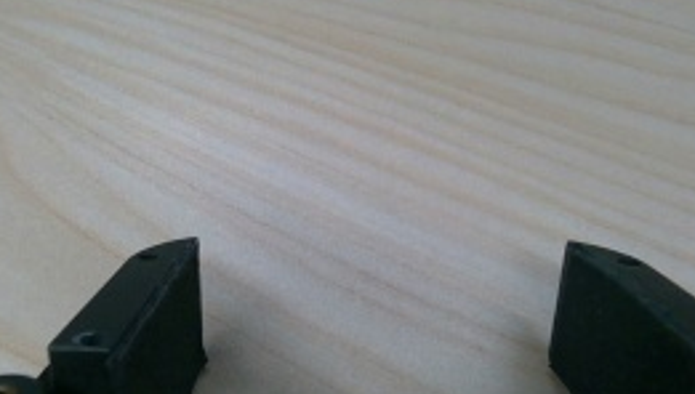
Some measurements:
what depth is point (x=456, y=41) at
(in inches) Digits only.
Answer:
6.0
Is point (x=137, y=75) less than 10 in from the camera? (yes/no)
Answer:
yes
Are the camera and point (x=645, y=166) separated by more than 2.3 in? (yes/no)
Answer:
yes
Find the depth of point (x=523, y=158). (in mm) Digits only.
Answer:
132
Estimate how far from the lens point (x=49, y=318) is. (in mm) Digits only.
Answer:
106
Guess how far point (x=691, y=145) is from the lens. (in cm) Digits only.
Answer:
13.6
